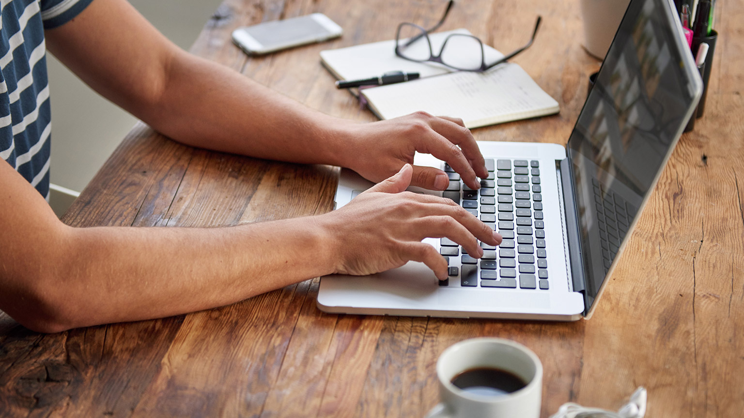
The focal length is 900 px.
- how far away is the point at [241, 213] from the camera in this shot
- 100.4 centimetres.
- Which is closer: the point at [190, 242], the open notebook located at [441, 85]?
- The point at [190, 242].
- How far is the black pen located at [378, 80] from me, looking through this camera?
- 120.1 centimetres.
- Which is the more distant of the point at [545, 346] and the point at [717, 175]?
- The point at [717, 175].
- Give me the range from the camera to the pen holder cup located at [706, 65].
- 109.7 centimetres.
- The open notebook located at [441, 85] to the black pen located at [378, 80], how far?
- 8.4 centimetres.
